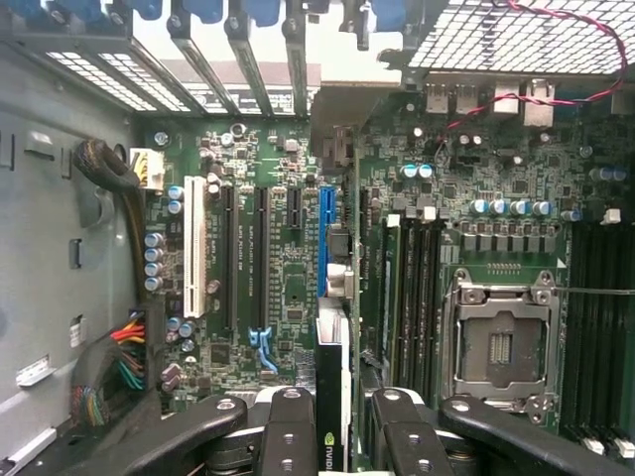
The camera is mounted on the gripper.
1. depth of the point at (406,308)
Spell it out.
Twenty-five centimetres
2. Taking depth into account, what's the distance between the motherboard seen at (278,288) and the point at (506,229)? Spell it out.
Fifteen centimetres
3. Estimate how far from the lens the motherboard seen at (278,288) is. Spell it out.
Twenty-five centimetres
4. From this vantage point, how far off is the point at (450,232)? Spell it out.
Twenty-five centimetres
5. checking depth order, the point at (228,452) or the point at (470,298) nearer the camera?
The point at (228,452)
